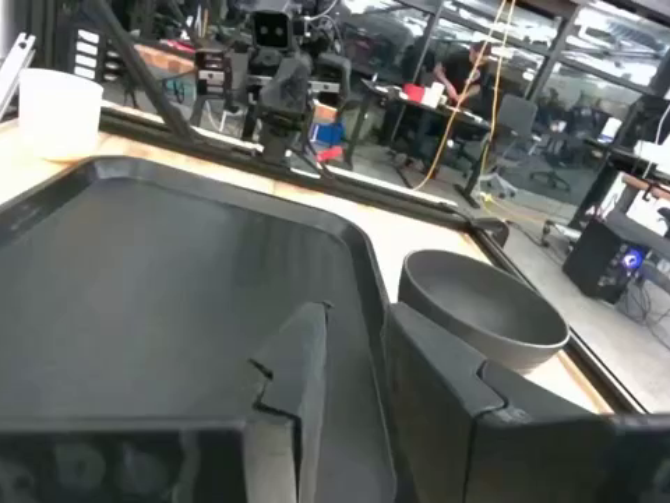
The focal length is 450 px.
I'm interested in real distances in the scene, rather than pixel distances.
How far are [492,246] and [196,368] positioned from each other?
0.560 m

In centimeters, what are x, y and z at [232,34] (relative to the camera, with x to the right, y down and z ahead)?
(-12.6, -26.6, 55.2)

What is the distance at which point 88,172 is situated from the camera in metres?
0.510

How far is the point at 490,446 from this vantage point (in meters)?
0.054

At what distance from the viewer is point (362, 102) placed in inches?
149.65

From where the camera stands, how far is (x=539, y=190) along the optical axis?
171.49 inches

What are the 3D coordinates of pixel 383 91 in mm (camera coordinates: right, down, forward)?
(390, -1300, 3712)

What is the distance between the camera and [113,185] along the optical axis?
0.524m

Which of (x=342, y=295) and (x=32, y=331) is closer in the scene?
(x=32, y=331)

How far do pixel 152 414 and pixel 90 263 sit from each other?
173 millimetres

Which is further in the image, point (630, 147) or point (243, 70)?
point (630, 147)

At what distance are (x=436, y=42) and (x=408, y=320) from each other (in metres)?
4.229

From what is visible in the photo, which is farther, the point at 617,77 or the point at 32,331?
the point at 617,77

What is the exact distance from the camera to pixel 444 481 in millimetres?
70

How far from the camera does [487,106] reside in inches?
158.13

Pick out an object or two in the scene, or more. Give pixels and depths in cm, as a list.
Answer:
- tray [129, 266]: 39.3 cm

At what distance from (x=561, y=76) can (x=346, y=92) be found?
4262 millimetres

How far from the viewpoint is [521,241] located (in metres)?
3.941
